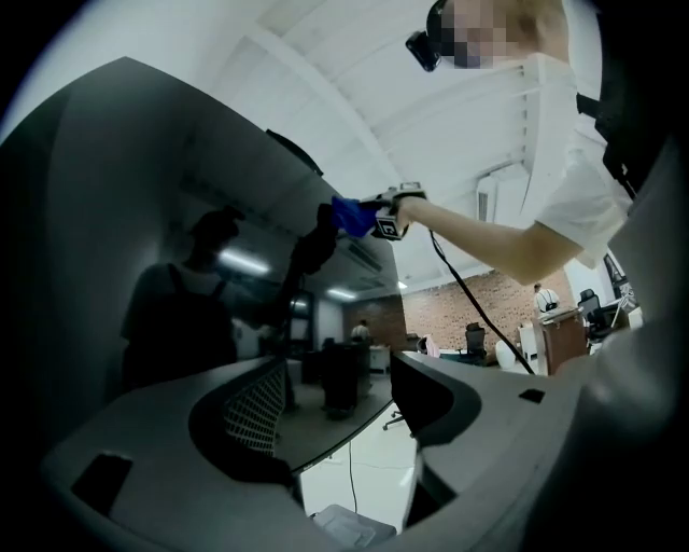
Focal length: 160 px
> Is the point at (327, 202) less than 0.17 metres out from the lens?
no
> Depth to the point at (422, 193), please. In m, please.
0.33 metres
> Quick one: depth of the point at (454, 171)? In m, please.
1.57 metres
